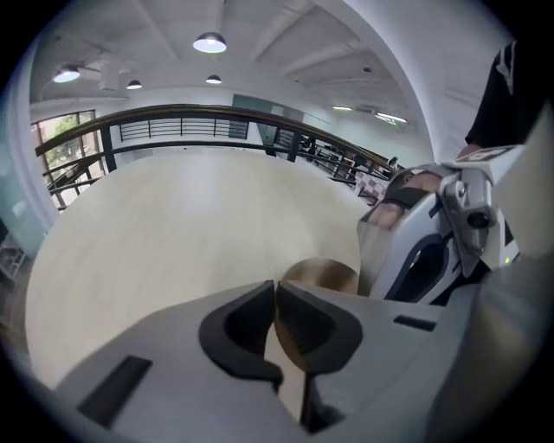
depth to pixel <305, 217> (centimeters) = 29.4
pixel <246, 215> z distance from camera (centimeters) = 25.2
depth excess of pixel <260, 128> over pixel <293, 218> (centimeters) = 518.9
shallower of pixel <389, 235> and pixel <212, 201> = pixel <389, 235>
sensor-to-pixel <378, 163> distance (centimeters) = 144.5
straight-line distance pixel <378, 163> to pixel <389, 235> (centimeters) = 206.0
